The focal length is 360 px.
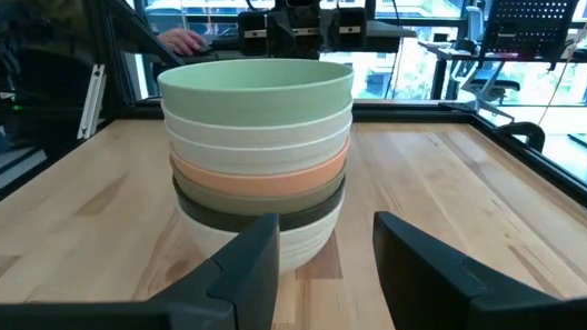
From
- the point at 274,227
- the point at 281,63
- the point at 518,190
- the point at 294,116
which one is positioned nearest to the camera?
the point at 274,227

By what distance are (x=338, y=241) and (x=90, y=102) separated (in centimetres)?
55.4

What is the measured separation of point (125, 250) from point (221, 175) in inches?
7.35

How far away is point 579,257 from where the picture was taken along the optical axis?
362 millimetres

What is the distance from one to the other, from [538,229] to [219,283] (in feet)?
1.486

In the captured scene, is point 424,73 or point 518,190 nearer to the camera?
point 518,190

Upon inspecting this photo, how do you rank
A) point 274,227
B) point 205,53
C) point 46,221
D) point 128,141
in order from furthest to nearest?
point 205,53 > point 128,141 > point 46,221 > point 274,227

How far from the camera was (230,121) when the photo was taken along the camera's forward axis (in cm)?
22.4

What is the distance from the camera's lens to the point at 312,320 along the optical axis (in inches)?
11.36

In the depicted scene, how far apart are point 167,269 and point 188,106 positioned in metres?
0.182

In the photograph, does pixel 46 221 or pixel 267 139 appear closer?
pixel 267 139

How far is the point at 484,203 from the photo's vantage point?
17.92 inches

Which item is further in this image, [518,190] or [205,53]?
[205,53]

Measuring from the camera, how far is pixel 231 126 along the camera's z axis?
0.739 feet

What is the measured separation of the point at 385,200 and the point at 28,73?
76.6 cm

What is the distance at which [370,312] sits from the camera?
29.6cm

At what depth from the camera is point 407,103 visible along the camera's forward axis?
2.690ft

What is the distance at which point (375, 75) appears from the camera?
3307 millimetres

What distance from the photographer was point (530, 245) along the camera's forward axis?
1.249 feet

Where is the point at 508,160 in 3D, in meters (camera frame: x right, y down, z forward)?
(0.348, -0.007, 0.578)

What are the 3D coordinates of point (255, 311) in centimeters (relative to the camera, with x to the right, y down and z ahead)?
(-0.8, 2.9, 7.2)

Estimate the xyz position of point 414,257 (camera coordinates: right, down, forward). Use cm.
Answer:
(2.6, 2.0, 7.7)

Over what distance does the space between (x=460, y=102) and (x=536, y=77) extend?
331.9 cm
